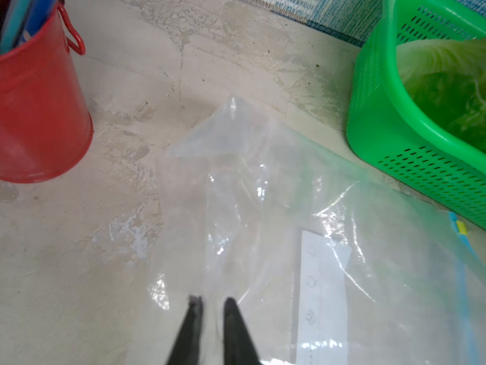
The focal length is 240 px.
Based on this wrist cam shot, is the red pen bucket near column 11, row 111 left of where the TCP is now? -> Yep.
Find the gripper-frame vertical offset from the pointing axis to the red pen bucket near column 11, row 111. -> Up 58mm.
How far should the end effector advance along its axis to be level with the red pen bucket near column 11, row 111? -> 63mm.
